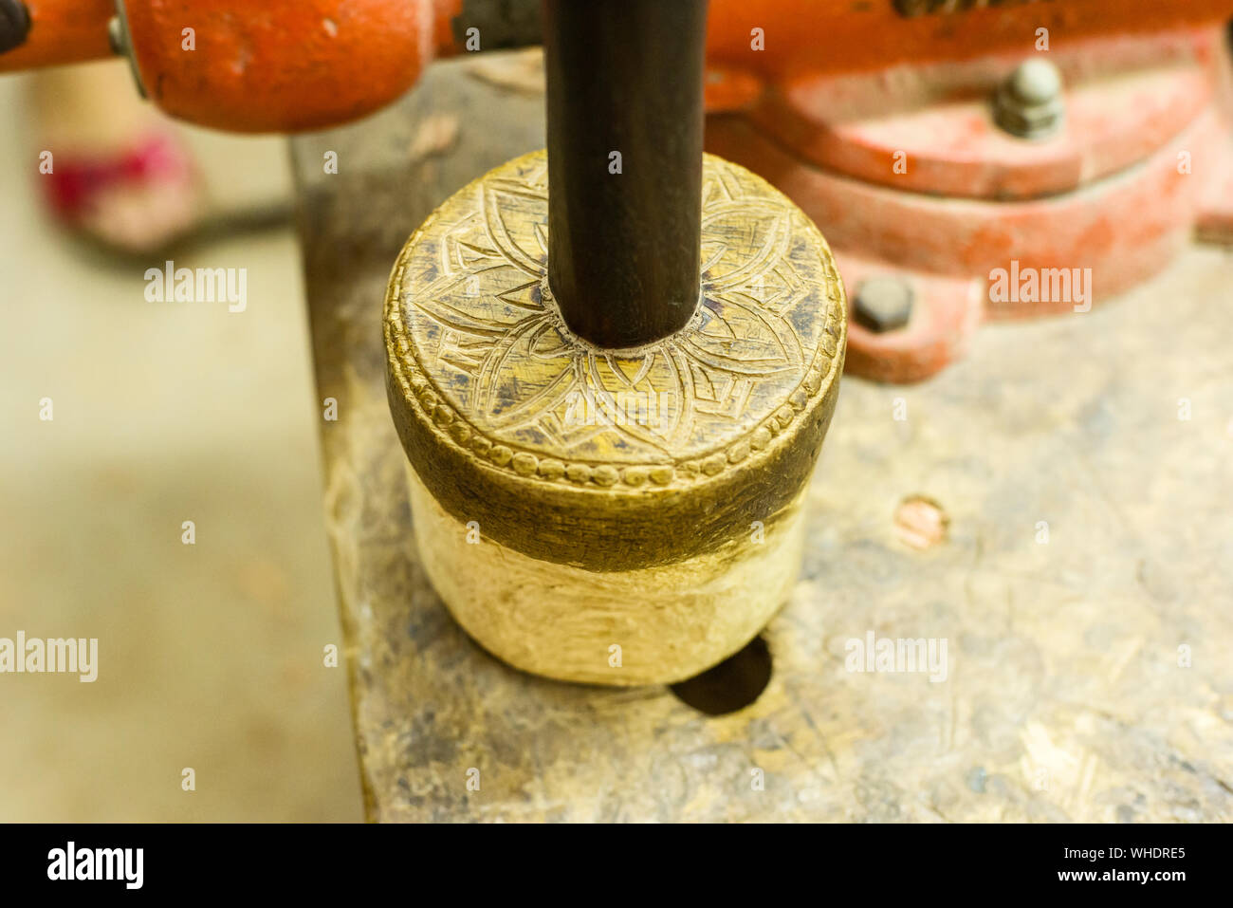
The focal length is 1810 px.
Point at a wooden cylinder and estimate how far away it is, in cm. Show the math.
Pixel: (615, 434)
Edge pixels: (541, 152), (617, 681)
Span in pixels = √((617 - 541)² + (681 - 152)²) = 534 px
True span ≈ 12.1 cm
Depth = focal length × true span / span in pixels = 1810 × 12.1 / 534 = 41.0 cm
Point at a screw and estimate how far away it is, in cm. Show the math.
Pixel: (1031, 100)
Edge pixels: (1019, 136), (1044, 61)
Span in pixels = √((1044 - 1019)² + (136 - 61)²) = 79 px
True span ≈ 2.3 cm
Depth = focal length × true span / span in pixels = 1810 × 2.3 / 79 = 52.7 cm
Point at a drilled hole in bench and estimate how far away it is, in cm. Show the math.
Pixel: (728, 681)
Edge pixels: (686, 703), (769, 658)
Span in pixels = √((769 - 686)² + (703 - 658)²) = 94 px
True span ≈ 2.4 cm
Depth = focal length × true span / span in pixels = 1810 × 2.4 / 94 = 46.2 cm
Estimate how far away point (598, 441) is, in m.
0.390
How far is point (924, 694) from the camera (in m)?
0.456
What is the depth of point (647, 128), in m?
0.369
